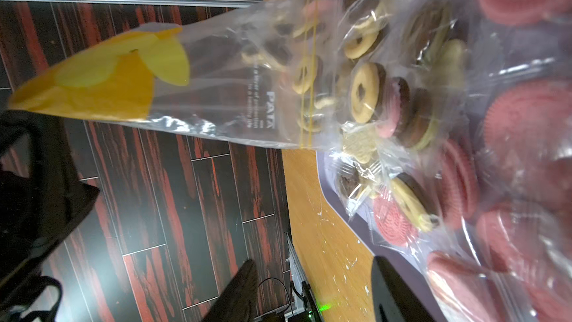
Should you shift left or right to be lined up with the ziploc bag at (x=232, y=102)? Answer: left
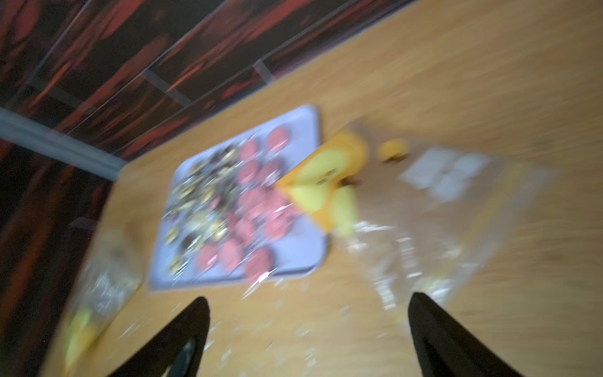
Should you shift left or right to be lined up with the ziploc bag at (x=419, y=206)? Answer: right
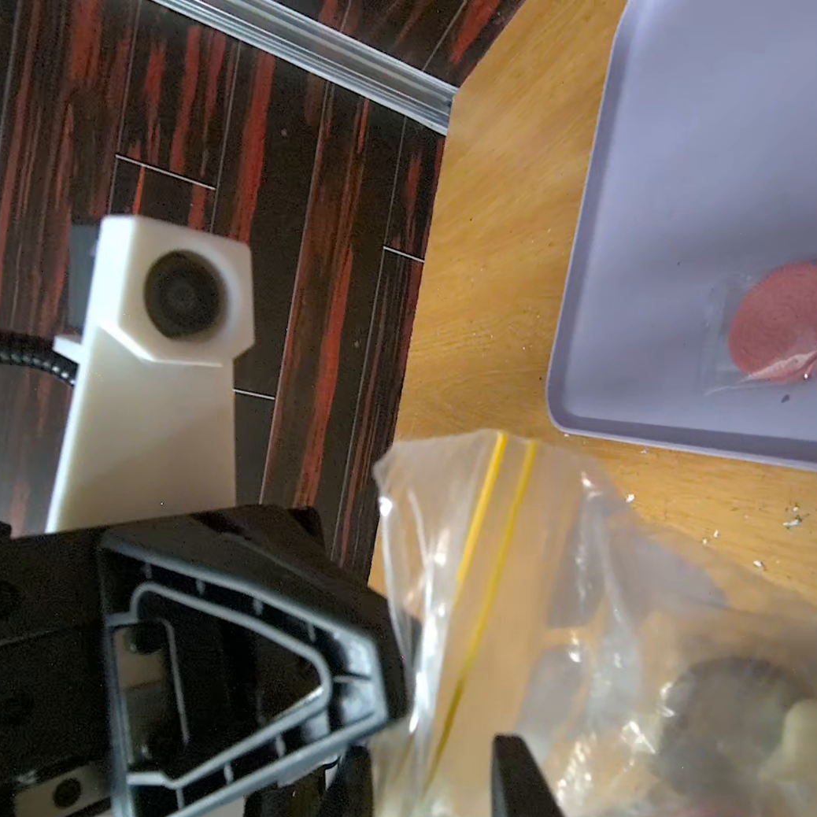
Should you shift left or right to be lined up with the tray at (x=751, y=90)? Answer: right
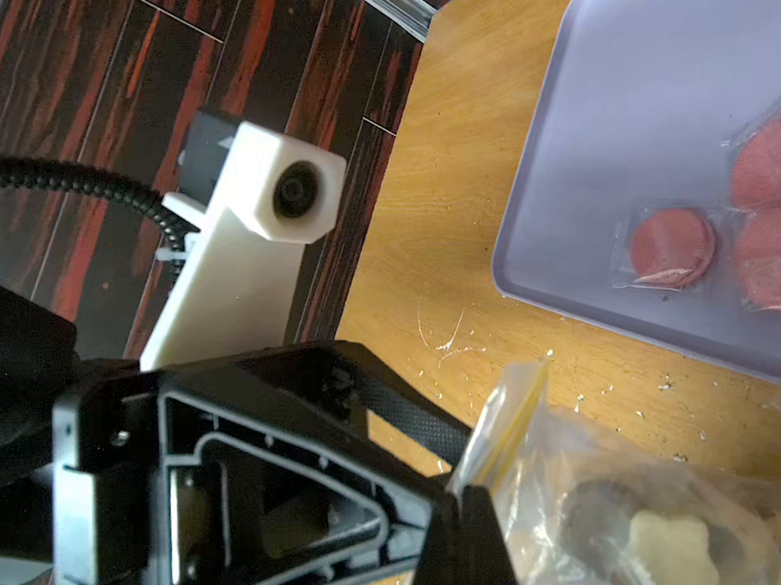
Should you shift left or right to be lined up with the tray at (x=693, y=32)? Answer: right
